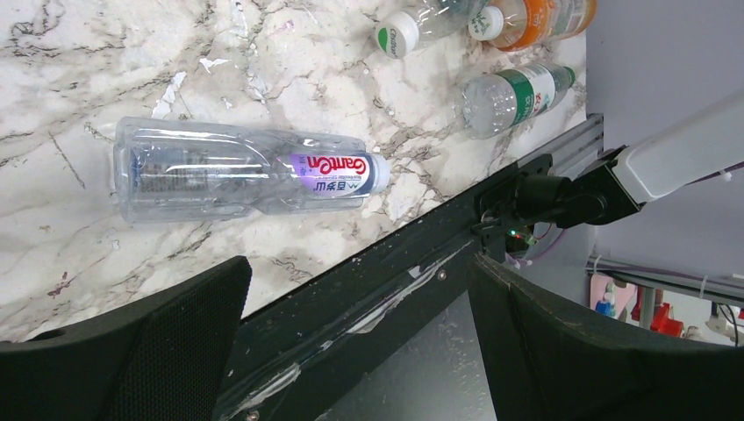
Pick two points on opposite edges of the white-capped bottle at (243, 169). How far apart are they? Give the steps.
Real span ~ 17.9 cm
Edge pixels: (114, 169), (389, 169)
Span in pixels = 389 - 114 = 275 px
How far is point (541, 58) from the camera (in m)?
0.529
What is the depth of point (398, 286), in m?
0.393
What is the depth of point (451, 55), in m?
0.398
